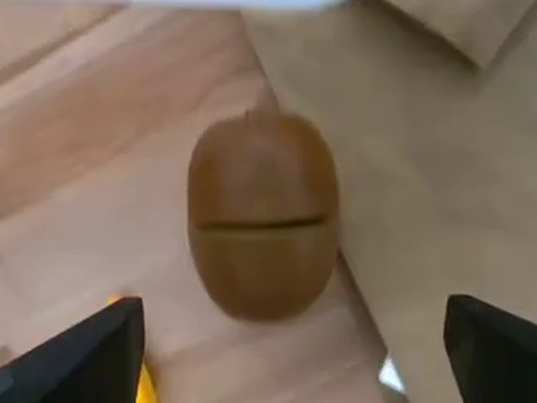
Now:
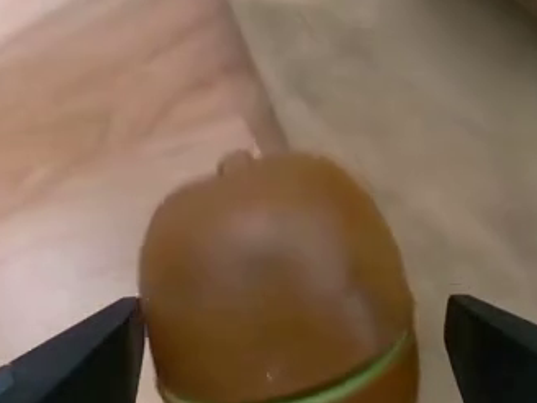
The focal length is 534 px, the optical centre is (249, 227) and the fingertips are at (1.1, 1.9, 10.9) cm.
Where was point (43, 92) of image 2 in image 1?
[129, 83]
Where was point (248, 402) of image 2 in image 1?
[240, 225]
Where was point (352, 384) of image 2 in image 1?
[299, 227]
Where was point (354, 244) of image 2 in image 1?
[306, 159]
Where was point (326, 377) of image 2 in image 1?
[285, 217]
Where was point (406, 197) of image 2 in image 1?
[353, 143]
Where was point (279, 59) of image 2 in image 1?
[275, 62]
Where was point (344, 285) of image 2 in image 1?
[298, 179]
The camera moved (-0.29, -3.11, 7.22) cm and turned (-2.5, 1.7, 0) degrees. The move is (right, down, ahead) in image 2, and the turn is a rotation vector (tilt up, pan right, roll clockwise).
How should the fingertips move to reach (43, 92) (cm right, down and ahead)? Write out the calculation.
Match in image 1: (129, 83)
Lens distortion: small
Without the rotation = (129, 83) rotated by (2.5, -1.7, 0) degrees = (111, 57)
Disparity in x = 111 - 43 = 68 px
Pixels from centre = 111 - 249 = -138 px
Depth = (focal length * move right - pixels from centre * move ahead) / disparity = (534 * (-0.29) - (-138) * 7.22) / 68 = (-154.86 - (-996.36)) / 68 = 841.5 / 68 = 12.4 cm
Right of the camera = (x - centre x) * depth / focal length = (43 - 249) * 12.4 / 534 = -4.8 cm
Down from the camera = (y - centre y) * depth / focal length = (92 - 227) * 12.4 / 534 = -3.1 cm
From the fingertips = (right, down, depth) - fingertips = (-4.8, -3.1, 12.4) - (1.1, 1.9, 10.9) = (-5.9, -5.0, 1.5) cm
Between the fingers? no
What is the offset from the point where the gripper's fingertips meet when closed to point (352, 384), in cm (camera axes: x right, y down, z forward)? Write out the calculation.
Match in image 1: (299, 227)
Lens distortion: small
Without the rotation = (299, 227) rotated by (2.5, -1.7, 0) degrees = (283, 204)
Disparity in y = 204 - 384 = -180 px
Pixels from centre = 204 - 227 = -23 px
Depth = (focal length * move down - pixels from centre * move ahead) / disparity = (534 * (-3.11) - (-23) * 7.22) / (-180) = (-1660.74 - (-166.06)) / (-180) = -1494.68 / (-180) = 8.3 cm
Right of the camera = (x - centre x) * depth / focal length = (352 - 249) * 8.3 / 534 = 1.6 cm
Down from the camera = (y - centre y) * depth / focal length = (384 - 227) * 8.3 / 534 = 2.4 cm
From the fingertips = (right, down, depth) - fingertips = (1.6, 2.4, 8.3) - (1.1, 1.9, 10.9) = (0.5, 0.5, -2.6) cm
Between the fingers? maybe
